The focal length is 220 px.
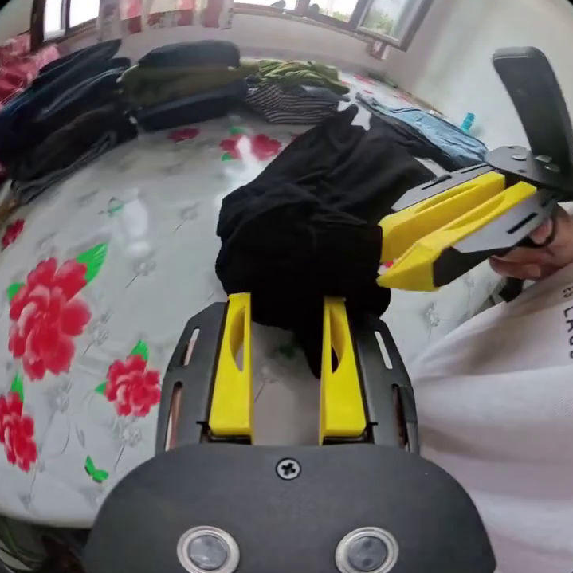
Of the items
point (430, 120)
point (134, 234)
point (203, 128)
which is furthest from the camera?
point (430, 120)

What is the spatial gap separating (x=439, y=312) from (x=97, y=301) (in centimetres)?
62.5

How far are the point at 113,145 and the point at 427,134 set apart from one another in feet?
4.168

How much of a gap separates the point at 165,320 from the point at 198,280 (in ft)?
0.262

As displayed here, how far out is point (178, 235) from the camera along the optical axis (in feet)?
1.176

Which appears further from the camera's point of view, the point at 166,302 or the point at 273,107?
the point at 273,107

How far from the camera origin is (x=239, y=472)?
0.042 m

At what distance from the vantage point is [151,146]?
1.519 feet

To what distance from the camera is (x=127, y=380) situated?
243 millimetres

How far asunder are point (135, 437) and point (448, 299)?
62.1cm

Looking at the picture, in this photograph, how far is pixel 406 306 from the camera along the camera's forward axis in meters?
0.382

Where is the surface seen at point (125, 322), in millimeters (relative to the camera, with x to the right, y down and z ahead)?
(-236, 50, 276)

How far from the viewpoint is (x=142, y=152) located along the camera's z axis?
17.56 inches

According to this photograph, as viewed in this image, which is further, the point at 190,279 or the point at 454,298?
the point at 454,298

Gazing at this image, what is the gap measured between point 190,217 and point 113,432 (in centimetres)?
36.6

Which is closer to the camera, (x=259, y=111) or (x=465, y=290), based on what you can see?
(x=465, y=290)

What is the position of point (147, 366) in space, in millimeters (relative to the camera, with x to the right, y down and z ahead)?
(-189, 107, 258)

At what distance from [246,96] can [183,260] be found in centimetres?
58.6

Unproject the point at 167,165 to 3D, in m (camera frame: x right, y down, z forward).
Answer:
(-0.275, -0.281, 0.436)

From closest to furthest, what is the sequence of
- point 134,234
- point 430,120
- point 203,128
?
point 134,234, point 203,128, point 430,120

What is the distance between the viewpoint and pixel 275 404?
26.6cm

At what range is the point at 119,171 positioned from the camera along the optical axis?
0.403 m

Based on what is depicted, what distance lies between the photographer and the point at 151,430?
221 mm
